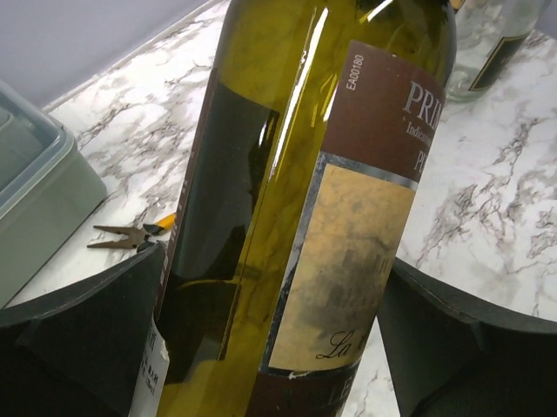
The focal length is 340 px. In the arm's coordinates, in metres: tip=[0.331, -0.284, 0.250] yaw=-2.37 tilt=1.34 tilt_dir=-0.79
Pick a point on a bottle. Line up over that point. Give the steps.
Bottle: at (325, 95)
Where the gripper would land: (265, 255)
Error right in the image ~ 0.020 m
Error up in the image ~ 0.011 m
Image right, in the arm's axes = (cos(yaw), sin(yaw)) = (cos(-2.37), sin(-2.37)) = (-0.717, -0.697)
Image up, in the arm's axes = (-sin(yaw), cos(yaw)) = (0.697, -0.717)
Move = error right * image right + error up * image up = 0.020 * (-0.717, -0.697) + 0.011 * (0.697, -0.717) = (-0.007, -0.022) m
Target = tip + move = (0.331, -0.284) + (-0.007, -0.022) = (0.324, -0.306) m
Length of the move = sqrt((-0.007)**2 + (-0.022)**2) = 0.023 m
Lined up to begin with (within 0.02 m)? 0.023 >= 0.02, so no
